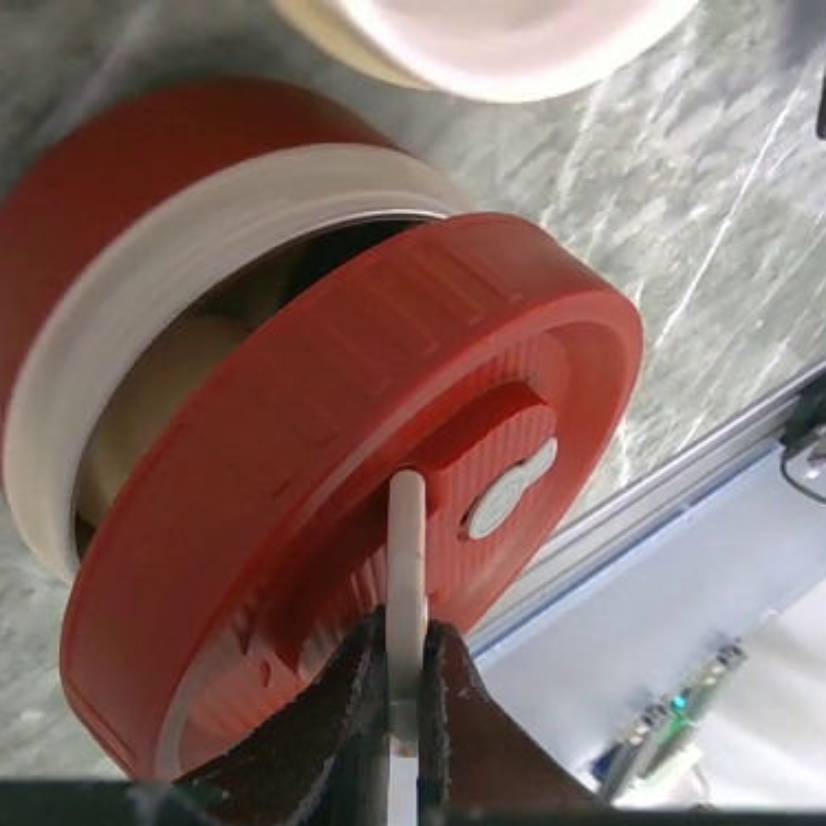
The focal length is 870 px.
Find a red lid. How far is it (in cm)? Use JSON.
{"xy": [463, 342], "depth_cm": 10.6}
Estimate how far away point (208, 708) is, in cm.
12.0
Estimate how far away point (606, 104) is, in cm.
24.5
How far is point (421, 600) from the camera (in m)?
0.125
